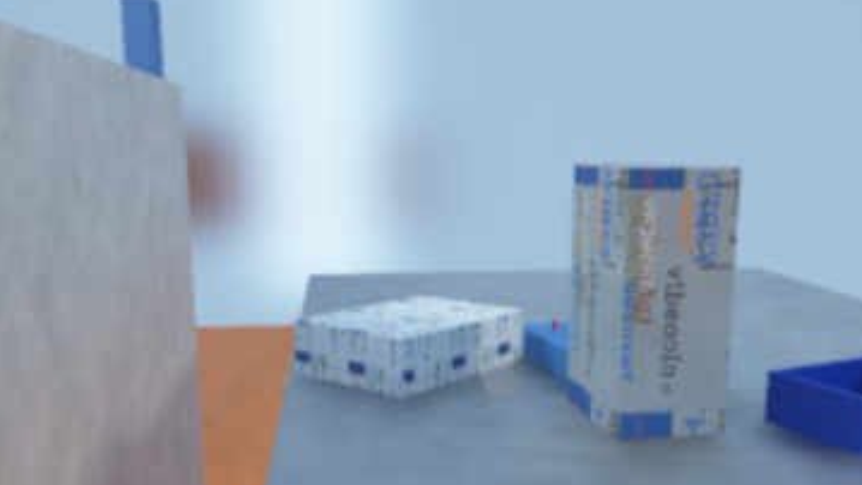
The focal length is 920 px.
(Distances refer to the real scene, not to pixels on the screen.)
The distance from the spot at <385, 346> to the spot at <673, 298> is 25.6 cm.
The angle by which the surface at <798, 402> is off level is 90 deg.
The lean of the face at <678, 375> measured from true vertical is 0 deg.
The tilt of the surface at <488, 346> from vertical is 0 deg.
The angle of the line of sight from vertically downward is 84 deg.
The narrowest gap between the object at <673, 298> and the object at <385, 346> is 11.2 cm.
